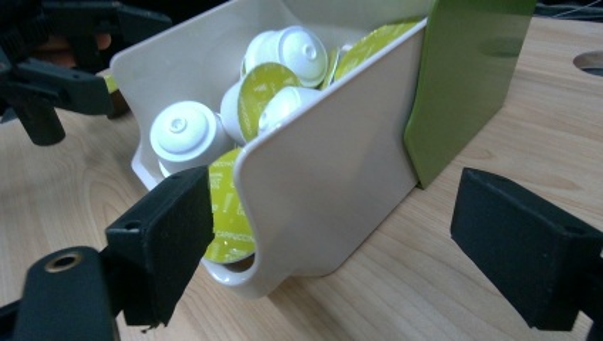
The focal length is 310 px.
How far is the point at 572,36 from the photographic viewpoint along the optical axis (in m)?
0.310

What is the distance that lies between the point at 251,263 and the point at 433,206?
0.123 meters

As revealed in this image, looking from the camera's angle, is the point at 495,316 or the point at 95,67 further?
the point at 95,67

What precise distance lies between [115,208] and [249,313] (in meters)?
0.154

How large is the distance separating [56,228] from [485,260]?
0.297 metres

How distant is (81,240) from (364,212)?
0.212m

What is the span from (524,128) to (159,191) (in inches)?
10.18

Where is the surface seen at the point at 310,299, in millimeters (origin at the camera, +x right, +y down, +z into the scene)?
(6, 70, 169)

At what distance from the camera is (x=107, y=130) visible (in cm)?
34.6

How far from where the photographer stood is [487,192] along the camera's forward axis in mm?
77

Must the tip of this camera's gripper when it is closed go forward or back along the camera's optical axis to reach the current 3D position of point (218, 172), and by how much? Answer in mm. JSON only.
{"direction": "forward", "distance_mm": 31}

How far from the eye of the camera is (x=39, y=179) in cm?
30.0

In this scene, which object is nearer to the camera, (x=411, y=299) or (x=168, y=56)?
(x=411, y=299)

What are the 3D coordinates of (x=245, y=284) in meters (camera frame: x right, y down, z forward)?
(-0.024, 0.049, 0.133)

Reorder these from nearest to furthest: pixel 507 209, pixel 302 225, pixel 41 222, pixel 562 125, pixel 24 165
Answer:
pixel 507 209, pixel 302 225, pixel 562 125, pixel 41 222, pixel 24 165

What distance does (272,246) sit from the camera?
127mm

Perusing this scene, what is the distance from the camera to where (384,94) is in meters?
0.129

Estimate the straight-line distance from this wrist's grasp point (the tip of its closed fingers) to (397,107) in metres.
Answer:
0.058

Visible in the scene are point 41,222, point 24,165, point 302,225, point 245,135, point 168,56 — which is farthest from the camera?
point 24,165

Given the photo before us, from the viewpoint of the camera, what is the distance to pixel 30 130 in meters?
0.238

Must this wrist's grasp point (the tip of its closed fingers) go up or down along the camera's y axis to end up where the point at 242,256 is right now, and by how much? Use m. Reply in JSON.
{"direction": "down", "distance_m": 0.028}

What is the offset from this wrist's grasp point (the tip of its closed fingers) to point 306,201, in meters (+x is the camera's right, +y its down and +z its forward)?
(-0.006, 0.004, 0.015)

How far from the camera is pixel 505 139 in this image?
22.7cm

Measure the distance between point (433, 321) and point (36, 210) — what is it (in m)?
0.319

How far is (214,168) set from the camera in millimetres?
147

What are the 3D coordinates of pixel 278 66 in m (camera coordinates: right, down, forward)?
(-0.012, -0.059, 0.172)

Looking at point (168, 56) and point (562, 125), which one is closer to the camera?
point (168, 56)
